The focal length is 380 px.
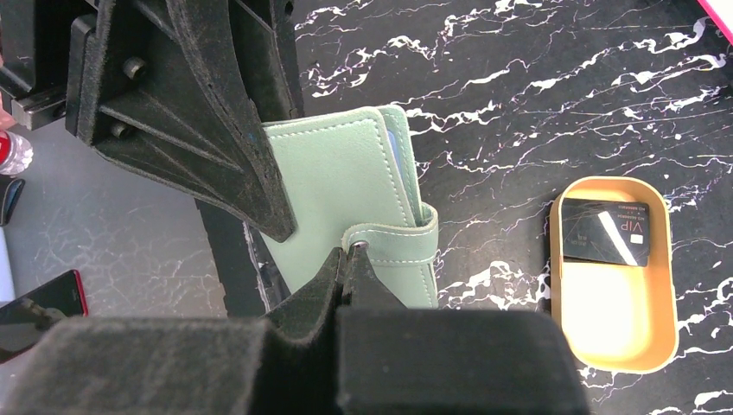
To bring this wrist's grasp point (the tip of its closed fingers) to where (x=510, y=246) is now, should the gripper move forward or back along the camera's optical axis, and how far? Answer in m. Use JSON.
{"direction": "forward", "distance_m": 0.277}

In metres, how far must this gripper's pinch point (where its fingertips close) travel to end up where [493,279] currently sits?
0.318

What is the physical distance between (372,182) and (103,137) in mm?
96

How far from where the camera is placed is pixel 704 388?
369 millimetres

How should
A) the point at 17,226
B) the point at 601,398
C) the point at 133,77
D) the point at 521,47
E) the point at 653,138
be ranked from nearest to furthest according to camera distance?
the point at 133,77 < the point at 601,398 < the point at 653,138 < the point at 521,47 < the point at 17,226

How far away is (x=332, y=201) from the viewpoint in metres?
0.144

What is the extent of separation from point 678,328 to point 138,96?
500 millimetres

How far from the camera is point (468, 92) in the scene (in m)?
0.470

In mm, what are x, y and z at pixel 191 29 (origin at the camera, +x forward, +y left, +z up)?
(96, 46, 47)

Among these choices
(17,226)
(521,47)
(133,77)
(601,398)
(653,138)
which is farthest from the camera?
(17,226)

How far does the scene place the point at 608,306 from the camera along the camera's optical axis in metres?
0.392

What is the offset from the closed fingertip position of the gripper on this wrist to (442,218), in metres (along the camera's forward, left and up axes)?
(0.297, -0.098, 0.009)

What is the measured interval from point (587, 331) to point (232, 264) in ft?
1.375

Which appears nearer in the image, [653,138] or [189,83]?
[189,83]

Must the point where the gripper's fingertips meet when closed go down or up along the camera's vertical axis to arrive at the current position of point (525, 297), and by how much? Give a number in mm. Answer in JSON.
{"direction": "down", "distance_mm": 78}

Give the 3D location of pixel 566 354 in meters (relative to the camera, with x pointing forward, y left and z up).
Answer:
(0.032, -0.017, -0.012)

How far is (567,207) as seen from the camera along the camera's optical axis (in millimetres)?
399

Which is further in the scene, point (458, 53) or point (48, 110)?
point (458, 53)

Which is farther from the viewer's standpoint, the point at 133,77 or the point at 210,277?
the point at 210,277

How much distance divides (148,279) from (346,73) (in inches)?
15.23

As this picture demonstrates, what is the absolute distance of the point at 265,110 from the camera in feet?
0.466

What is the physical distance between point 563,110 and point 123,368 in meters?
0.505

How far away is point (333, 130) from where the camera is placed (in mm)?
126

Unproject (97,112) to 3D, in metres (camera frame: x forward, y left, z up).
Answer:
(0.120, 0.087, 0.032)

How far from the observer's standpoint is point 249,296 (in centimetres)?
47.0

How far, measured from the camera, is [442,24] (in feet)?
1.624

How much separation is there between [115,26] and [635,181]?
442 millimetres
